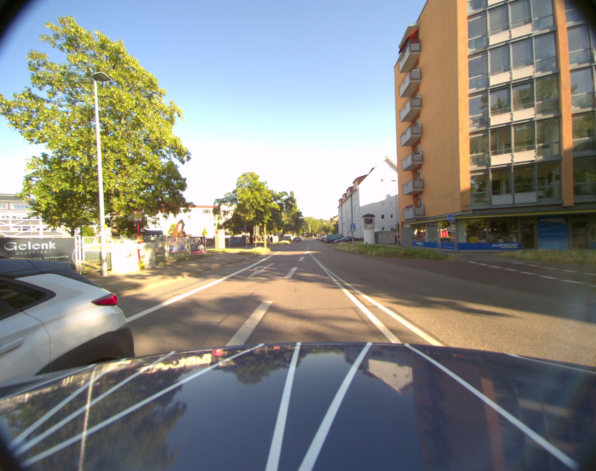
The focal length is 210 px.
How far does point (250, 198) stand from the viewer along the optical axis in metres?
23.9

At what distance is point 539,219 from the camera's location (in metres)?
14.7

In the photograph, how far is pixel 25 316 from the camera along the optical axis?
1.36 metres

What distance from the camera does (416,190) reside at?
69.6ft

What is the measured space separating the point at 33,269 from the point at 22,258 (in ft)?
1.52

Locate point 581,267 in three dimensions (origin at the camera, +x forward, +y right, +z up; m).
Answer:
(9.66, 13.02, -1.35)

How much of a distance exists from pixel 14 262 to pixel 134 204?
7.94 m

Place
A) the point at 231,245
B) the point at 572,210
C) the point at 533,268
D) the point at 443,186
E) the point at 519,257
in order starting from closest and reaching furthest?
the point at 533,268 < the point at 519,257 < the point at 572,210 < the point at 443,186 < the point at 231,245

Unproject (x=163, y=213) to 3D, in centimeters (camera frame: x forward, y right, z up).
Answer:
(1630, -1055, 185)

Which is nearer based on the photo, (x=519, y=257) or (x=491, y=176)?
(x=519, y=257)

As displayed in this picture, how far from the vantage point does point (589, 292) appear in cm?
601

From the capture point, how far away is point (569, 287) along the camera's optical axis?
656 centimetres

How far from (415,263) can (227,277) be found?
10.4 meters

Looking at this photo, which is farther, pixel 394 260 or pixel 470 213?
pixel 470 213

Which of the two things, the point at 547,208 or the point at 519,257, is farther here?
the point at 547,208

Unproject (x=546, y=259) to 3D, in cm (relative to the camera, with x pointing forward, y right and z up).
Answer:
(1078, 1274, -113)

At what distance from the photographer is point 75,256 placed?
8.27m

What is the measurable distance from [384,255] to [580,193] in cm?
1241

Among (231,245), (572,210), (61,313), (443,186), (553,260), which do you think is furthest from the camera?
(231,245)

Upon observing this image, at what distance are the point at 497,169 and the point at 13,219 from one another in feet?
362

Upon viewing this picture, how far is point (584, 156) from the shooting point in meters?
12.8

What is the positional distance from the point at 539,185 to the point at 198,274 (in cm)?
2347

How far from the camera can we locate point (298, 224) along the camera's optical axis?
7854cm
